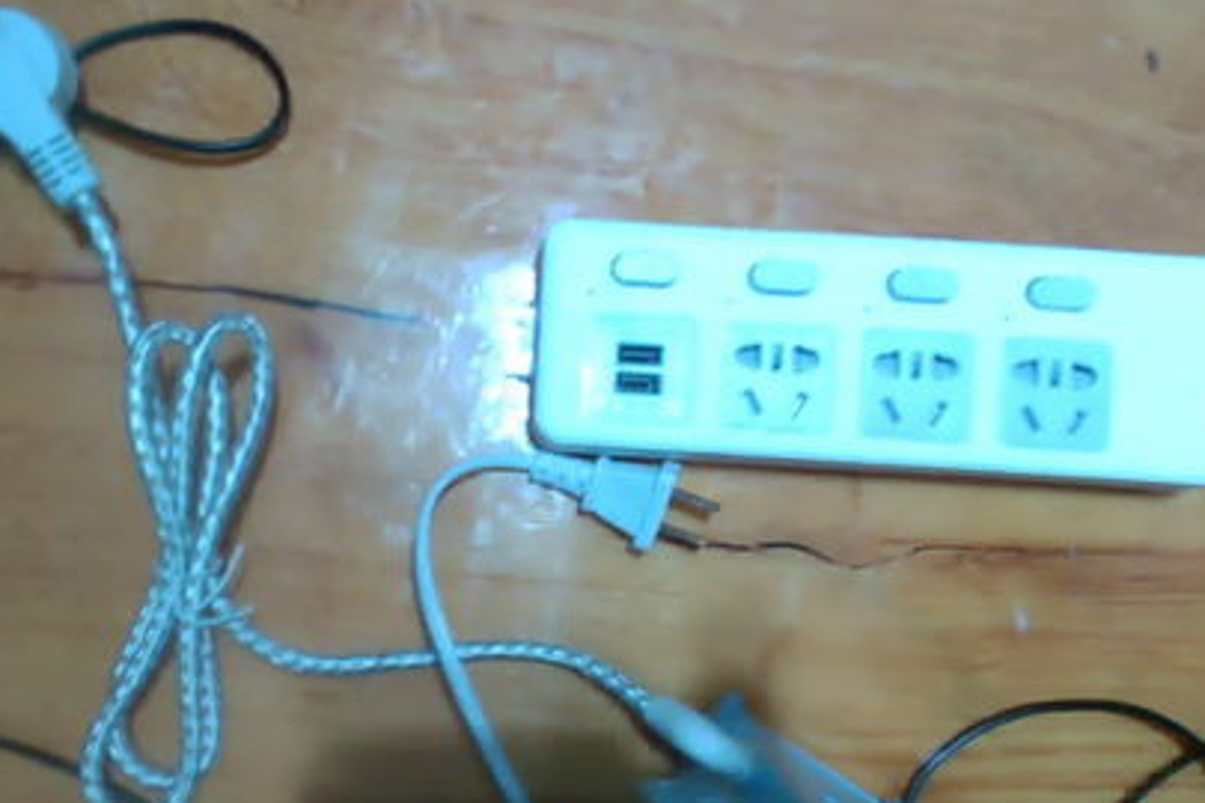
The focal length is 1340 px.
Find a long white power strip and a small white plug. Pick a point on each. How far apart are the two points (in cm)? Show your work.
Long white power strip: at (813, 349), depth ≈ 41.3 cm
Small white plug: at (7, 52), depth ≈ 39.6 cm
Gap across the image ≈ 25.6 cm
Depth gap = 41.3 - 39.6 = 1.7 cm
Straight-line distance = sqrt(gap across the image^2 + depth gap^2) = sqrt(25.6^2 + 1.7^2) = 25.7 cm
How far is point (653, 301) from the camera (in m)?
0.413
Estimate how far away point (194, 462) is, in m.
0.416
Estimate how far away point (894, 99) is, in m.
0.447
